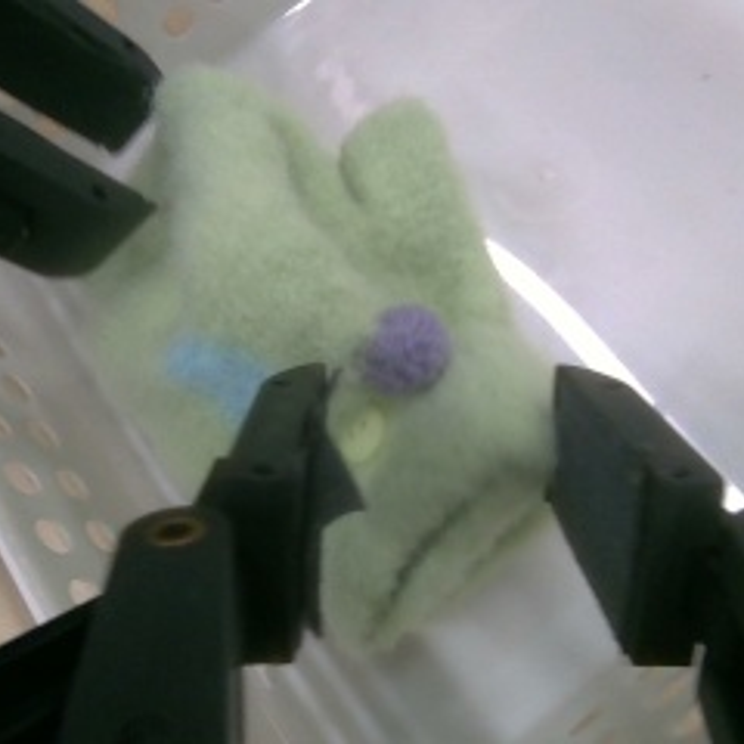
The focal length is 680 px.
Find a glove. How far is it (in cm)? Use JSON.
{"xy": [311, 292], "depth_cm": 9.9}
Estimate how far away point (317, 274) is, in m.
0.100
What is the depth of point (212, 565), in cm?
6.0
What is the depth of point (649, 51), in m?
0.176
